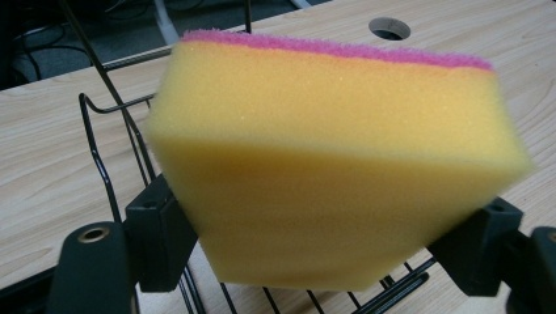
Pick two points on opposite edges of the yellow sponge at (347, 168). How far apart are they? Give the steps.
True size ≈ 5.8 cm
Edges: (152, 149), (508, 185)
Size in the image = √((508 - 152)² + (185 - 149)²) = 358 px
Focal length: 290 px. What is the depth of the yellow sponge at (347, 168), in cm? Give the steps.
Depth = focal length · true size / size in the image = 290 · 5.8 / 358 = 4.7 cm
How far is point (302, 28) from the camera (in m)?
0.332
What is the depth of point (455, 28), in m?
0.343
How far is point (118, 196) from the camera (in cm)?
20.1
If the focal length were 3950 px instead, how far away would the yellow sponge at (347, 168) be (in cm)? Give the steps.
Depth = focal length · true size / size in the image = 3950 · 5.8 / 358 = 64.0 cm
